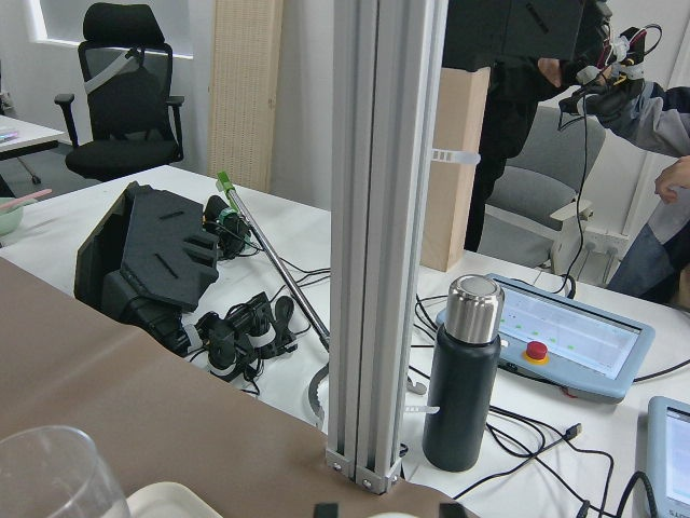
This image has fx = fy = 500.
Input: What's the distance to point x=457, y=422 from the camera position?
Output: 57.0 cm.
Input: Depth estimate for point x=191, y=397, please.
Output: 56.1 cm.
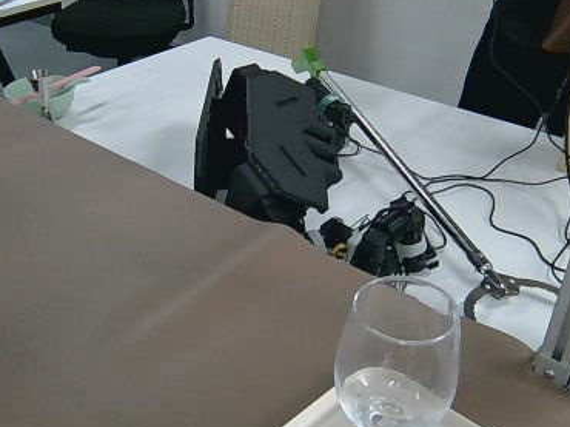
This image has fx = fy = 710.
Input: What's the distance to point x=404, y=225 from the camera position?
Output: 87.2 cm.
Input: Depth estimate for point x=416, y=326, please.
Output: 44.9 cm.
